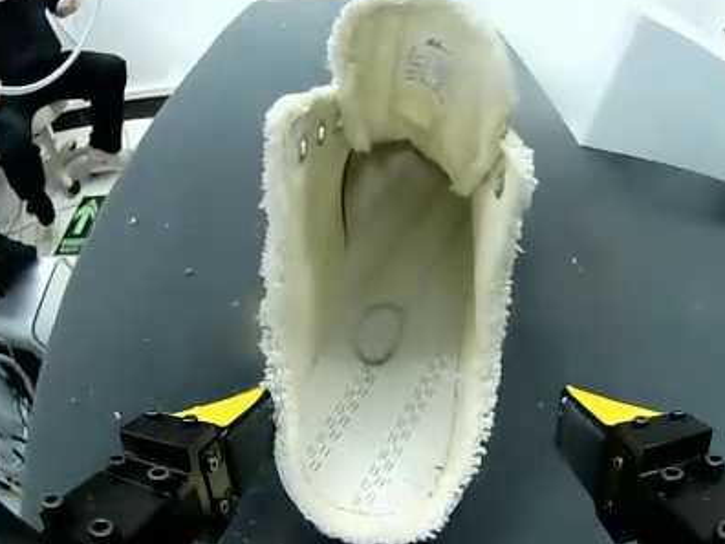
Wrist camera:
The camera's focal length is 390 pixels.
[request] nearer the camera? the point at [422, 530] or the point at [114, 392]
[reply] the point at [422, 530]
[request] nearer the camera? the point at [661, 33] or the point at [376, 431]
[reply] the point at [376, 431]
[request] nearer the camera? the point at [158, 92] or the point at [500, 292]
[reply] the point at [500, 292]
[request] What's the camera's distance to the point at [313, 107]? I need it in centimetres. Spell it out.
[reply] twelve centimetres
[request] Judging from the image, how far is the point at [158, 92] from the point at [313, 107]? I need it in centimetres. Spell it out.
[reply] one hundred eighty-seven centimetres
